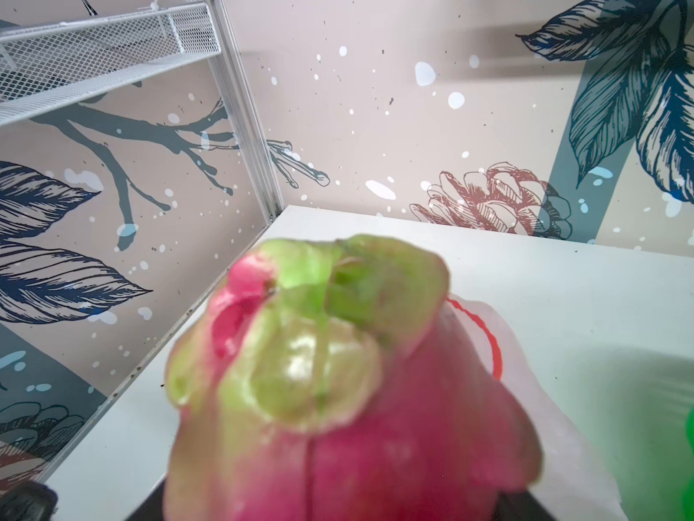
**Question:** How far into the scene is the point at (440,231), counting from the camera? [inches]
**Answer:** Roughly 21.8 inches from the viewpoint.

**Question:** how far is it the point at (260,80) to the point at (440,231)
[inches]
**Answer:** roughly 17.1 inches

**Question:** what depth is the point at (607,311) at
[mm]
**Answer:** Depth: 393 millimeters.

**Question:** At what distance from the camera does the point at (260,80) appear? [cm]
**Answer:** About 54.7 centimeters.

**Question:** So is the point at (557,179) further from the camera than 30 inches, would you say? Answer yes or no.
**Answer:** no

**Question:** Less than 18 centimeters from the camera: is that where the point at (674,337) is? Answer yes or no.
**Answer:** no

